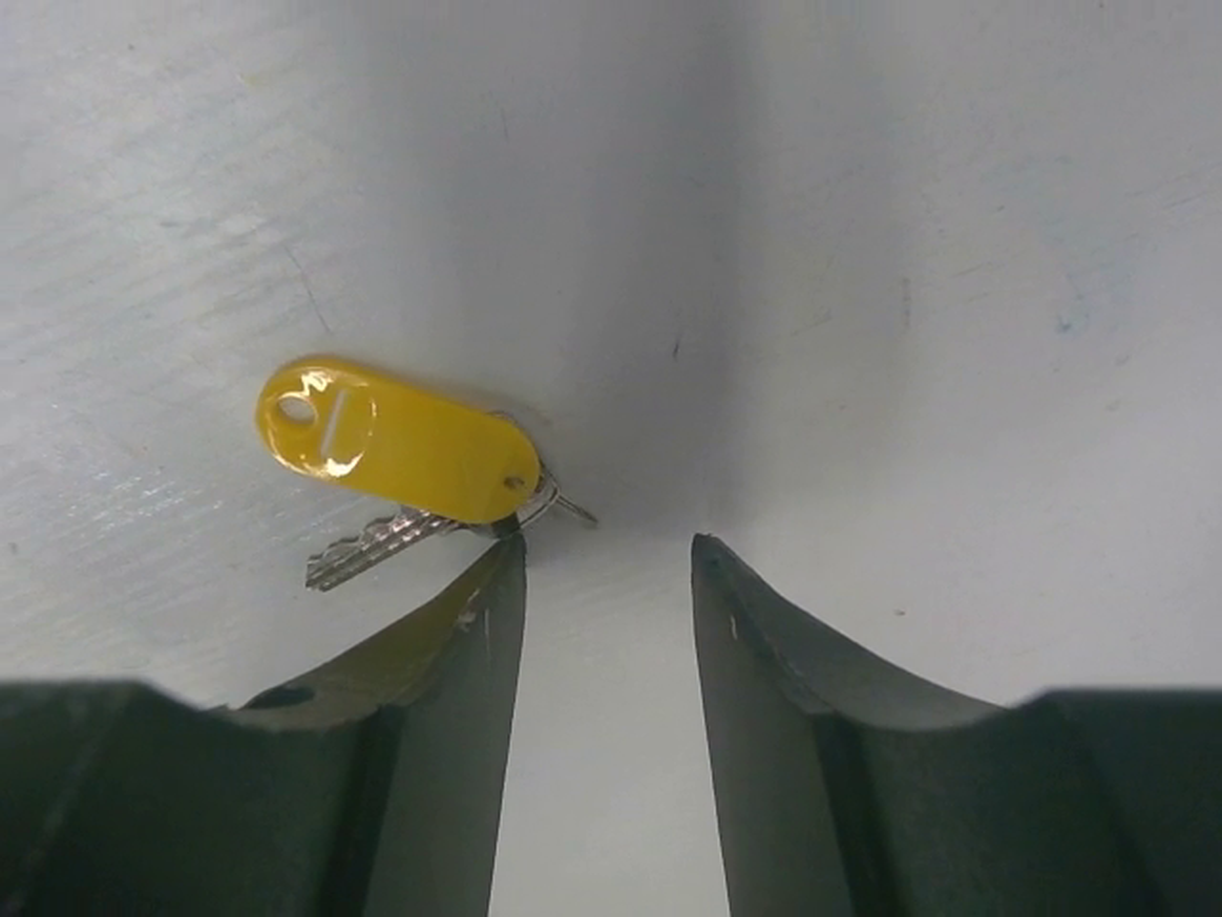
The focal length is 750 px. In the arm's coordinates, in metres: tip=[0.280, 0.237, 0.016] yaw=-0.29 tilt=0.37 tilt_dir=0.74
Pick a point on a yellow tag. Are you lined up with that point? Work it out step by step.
Yellow tag: pixel (340, 421)
Where the gripper would land: (601, 539)
Gap right in the image ≈ -0.044 m
Gap up in the image ≈ 0.036 m
Image right, in the arm's axes = (cos(yaw), sin(yaw)) = (cos(-0.29), sin(-0.29)) = (0.958, -0.286)
Image up, in the arm's axes = (-sin(yaw), cos(yaw)) = (0.286, 0.958)
Move = gap right · image right + gap up · image up = -0.044 · (0.958, -0.286) + 0.036 · (0.286, 0.958) = (-0.032, 0.047) m
Goal = tip + move = (0.280, 0.237) + (-0.032, 0.047) = (0.248, 0.284) m
Length of the move = √((-0.032)² + 0.047²) = 0.057 m
Lined up (within 0.02 m)? 0.057 ≥ 0.02, so no
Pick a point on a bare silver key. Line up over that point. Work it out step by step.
Bare silver key: pixel (388, 535)
Where the gripper would land: (601, 539)
Gap right in the image ≈ -0.041 m
Gap up in the image ≈ 0.008 m
Image right, in the arm's axes = (cos(yaw), sin(yaw)) = (cos(-0.29), sin(-0.29)) = (0.958, -0.286)
Image up, in the arm's axes = (-sin(yaw), cos(yaw)) = (0.286, 0.958)
Move = gap right · image right + gap up · image up = -0.041 · (0.958, -0.286) + 0.008 · (0.286, 0.958) = (-0.037, 0.019) m
Goal = tip + move = (0.280, 0.237) + (-0.037, 0.019) = (0.243, 0.256) m
Length of the move = √((-0.037)² + 0.019²) = 0.042 m
Already lined up (within 0.02 m)? 0.042 ≥ 0.02, so no
